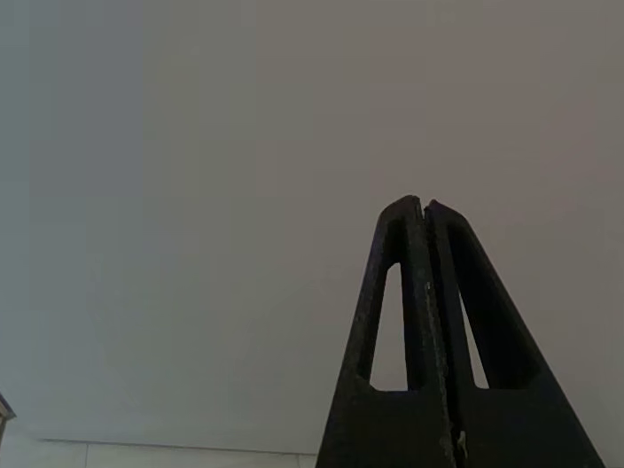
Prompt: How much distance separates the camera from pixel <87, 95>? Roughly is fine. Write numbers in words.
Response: Five hundred fifteen millimetres

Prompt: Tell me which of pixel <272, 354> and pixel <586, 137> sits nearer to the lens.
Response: Pixel <586, 137>

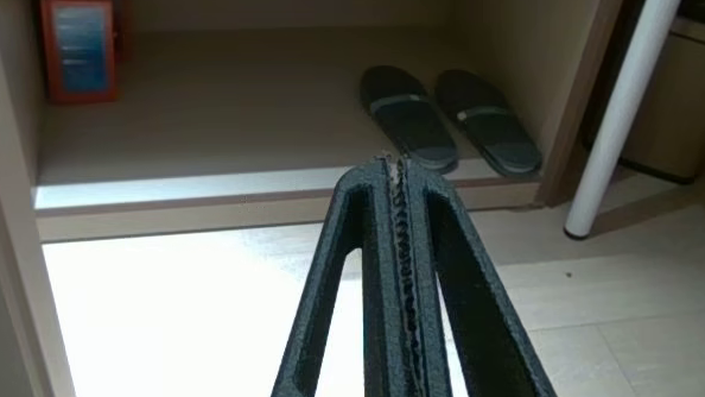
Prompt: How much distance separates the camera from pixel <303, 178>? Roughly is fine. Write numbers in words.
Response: One thousand one hundred eighty-eight millimetres

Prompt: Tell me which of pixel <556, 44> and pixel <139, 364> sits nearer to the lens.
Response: Pixel <139, 364>

